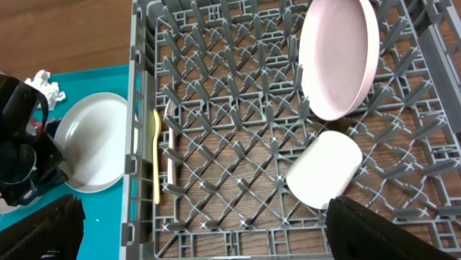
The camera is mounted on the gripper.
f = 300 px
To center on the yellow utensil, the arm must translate left.
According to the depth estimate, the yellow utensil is fifty-two centimetres from the camera.
